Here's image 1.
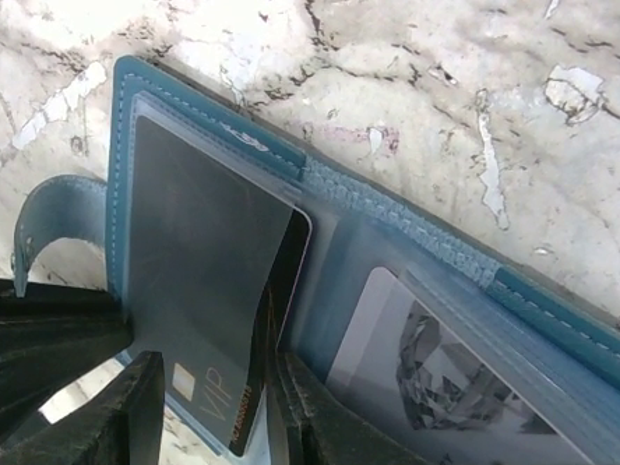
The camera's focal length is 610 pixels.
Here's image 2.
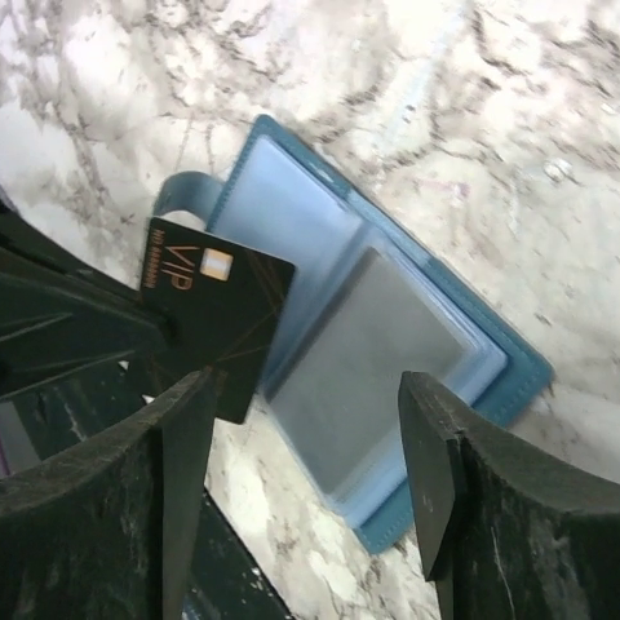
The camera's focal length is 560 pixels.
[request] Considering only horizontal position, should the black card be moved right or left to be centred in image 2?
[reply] right
